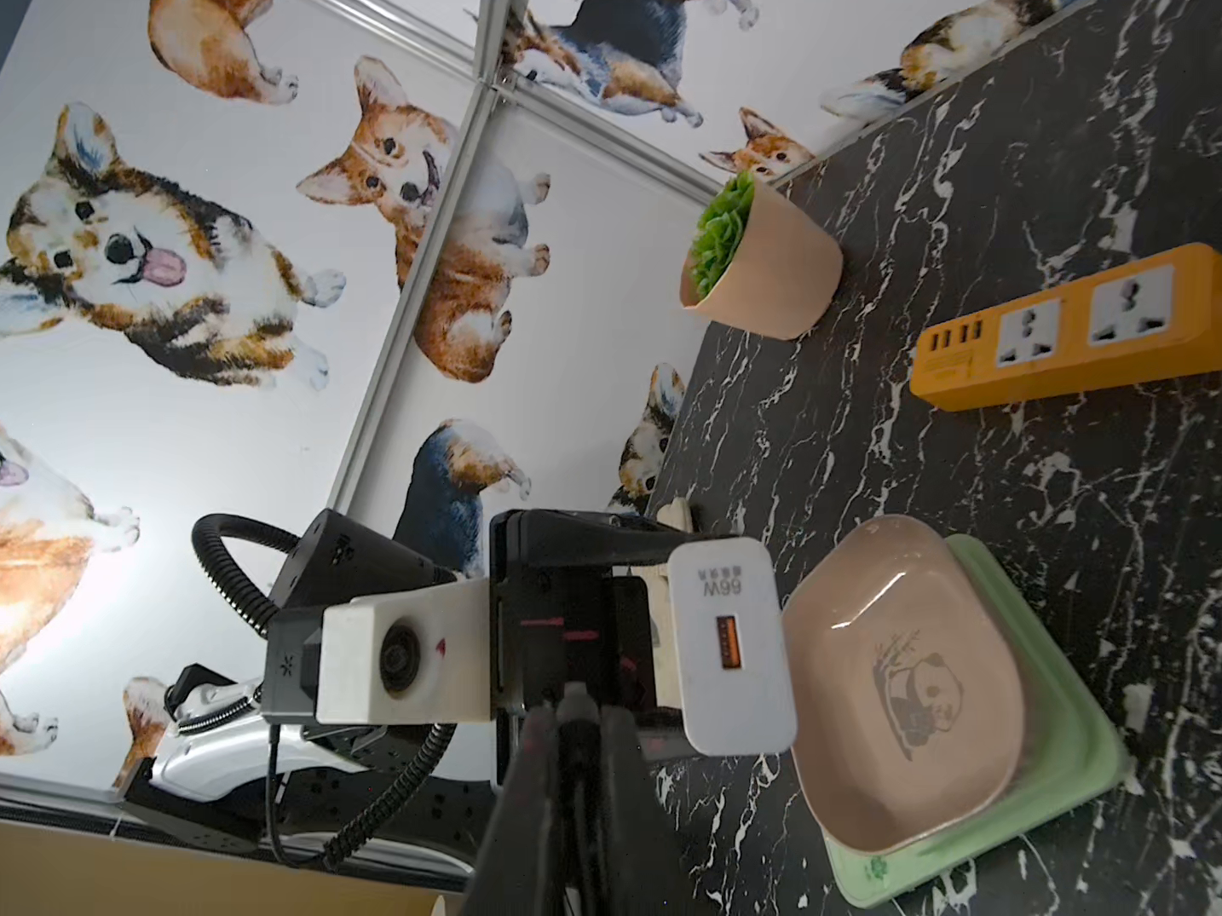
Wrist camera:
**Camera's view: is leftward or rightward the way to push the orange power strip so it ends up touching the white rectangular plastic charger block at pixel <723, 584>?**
leftward

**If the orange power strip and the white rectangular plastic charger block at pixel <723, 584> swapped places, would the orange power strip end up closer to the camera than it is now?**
yes

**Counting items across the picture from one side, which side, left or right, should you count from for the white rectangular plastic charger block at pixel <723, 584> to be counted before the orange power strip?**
left

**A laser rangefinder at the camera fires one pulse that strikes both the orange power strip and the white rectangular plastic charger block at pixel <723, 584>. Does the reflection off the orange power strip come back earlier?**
no

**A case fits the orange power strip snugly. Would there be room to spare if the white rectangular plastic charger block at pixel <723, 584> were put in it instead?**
yes

